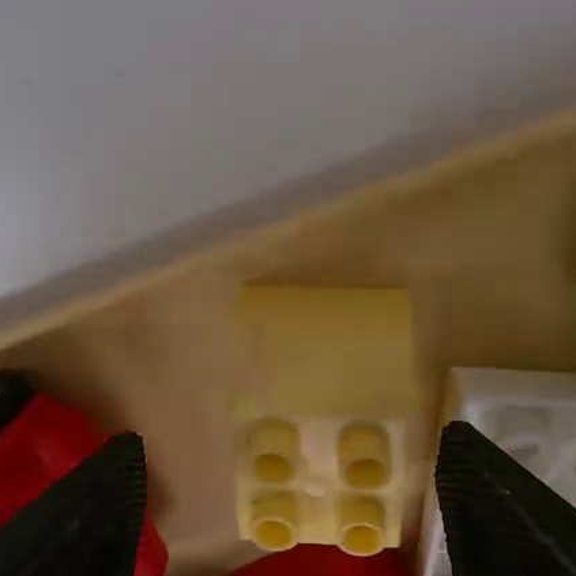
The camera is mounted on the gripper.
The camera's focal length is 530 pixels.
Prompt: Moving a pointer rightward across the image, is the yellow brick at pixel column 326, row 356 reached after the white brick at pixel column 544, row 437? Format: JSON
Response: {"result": "no"}

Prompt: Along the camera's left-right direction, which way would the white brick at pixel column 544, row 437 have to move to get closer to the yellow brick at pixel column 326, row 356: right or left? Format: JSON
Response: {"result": "left"}

